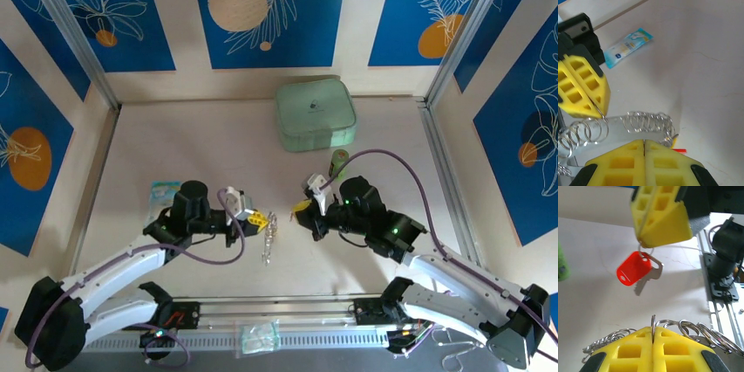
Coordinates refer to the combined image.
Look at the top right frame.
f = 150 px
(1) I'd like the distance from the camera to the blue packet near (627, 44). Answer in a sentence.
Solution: From where the picture was taken, the blue packet near (627, 44) is about 49.4 cm away.
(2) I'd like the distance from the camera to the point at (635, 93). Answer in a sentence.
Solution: From where the picture was taken, the point at (635, 93) is about 39.6 cm away.
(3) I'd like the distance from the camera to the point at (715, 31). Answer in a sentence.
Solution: From where the picture was taken, the point at (715, 31) is about 47.1 cm away.
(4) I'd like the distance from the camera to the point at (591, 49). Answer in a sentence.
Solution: From where the picture was taken, the point at (591, 49) is about 18.3 cm away.
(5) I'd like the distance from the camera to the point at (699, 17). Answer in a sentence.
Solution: From where the picture was taken, the point at (699, 17) is about 53.0 cm away.
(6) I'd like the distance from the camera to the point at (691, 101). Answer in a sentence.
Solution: From where the picture was taken, the point at (691, 101) is about 35.1 cm away.
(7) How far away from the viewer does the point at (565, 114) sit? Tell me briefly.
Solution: The point at (565, 114) is at a depth of 39.8 cm.
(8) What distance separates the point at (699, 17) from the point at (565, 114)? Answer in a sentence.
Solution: The segment joining the point at (699, 17) and the point at (565, 114) has a length of 52.7 cm.
